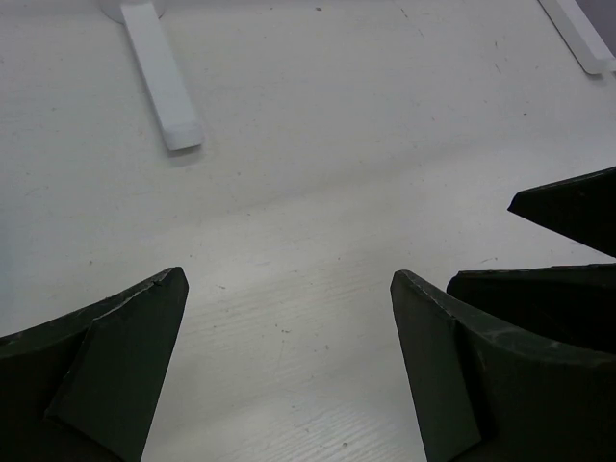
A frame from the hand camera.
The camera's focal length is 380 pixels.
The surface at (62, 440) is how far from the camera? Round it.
Roughly 8 cm.
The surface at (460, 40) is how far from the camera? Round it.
It's 47 cm away.
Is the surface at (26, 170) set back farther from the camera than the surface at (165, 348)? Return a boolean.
True
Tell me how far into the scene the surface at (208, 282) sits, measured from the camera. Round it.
Close to 28 cm.
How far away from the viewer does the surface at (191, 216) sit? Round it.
The surface at (191, 216) sits about 30 cm away.
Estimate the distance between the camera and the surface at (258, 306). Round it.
Maybe 28 cm.
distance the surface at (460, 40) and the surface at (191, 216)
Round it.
It's about 40 cm.
